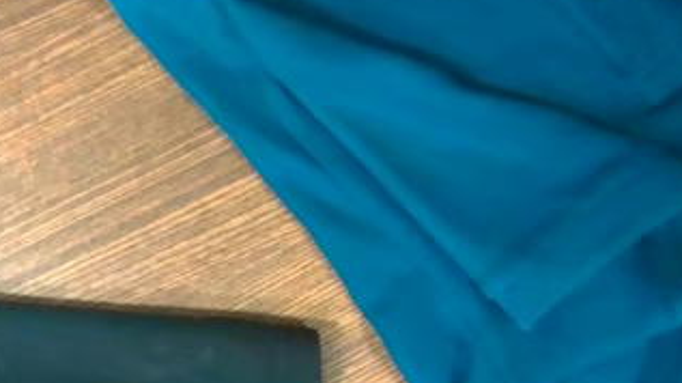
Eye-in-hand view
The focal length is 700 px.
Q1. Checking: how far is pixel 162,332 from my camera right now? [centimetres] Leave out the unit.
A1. 30.8

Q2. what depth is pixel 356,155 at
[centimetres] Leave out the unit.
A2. 32.1

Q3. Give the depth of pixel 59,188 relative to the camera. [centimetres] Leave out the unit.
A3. 31.6

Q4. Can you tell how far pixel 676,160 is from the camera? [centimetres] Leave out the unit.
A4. 33.1

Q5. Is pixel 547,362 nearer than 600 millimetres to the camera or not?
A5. Yep.

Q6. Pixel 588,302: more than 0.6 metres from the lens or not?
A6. Nope.

